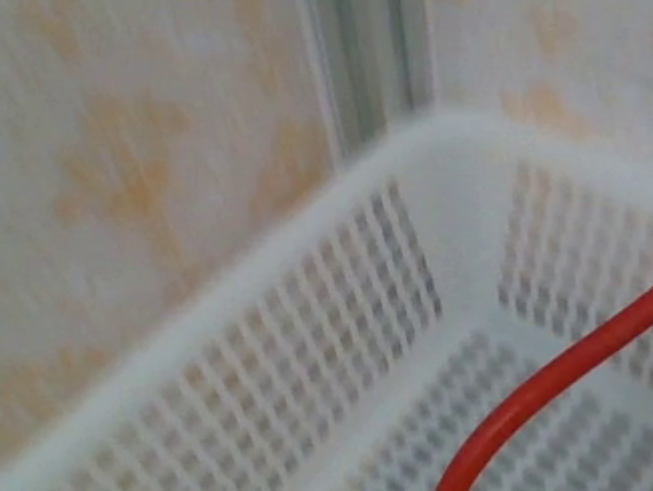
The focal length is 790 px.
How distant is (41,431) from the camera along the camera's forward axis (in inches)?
11.75

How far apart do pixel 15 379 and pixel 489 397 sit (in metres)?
0.20

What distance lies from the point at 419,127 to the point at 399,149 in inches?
0.59

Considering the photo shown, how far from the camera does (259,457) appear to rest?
329 mm

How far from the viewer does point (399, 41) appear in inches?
13.24

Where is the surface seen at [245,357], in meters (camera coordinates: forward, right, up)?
(0.311, -0.031, -0.044)

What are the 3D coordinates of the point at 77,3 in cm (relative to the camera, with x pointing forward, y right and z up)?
(25.0, -7.3, 7.1)

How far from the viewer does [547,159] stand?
327 millimetres

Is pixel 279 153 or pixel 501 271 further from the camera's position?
pixel 501 271

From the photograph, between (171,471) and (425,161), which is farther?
(425,161)

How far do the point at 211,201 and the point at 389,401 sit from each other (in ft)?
0.41

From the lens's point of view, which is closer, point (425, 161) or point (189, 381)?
point (189, 381)

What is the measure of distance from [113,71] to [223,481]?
161 millimetres

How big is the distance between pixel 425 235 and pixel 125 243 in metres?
0.13

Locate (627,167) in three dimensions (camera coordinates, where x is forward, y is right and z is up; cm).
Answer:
(30.9, 12.2, 3.2)

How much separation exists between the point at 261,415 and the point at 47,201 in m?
0.12

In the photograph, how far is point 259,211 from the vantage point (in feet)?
1.15

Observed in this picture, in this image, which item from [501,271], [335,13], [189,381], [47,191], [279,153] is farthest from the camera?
[501,271]

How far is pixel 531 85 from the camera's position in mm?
324

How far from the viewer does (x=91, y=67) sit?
262 mm

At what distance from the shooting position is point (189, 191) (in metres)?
0.32

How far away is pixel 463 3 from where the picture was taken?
0.32 m

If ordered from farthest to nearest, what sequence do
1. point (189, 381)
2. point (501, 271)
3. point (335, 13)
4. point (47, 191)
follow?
point (501, 271), point (335, 13), point (189, 381), point (47, 191)
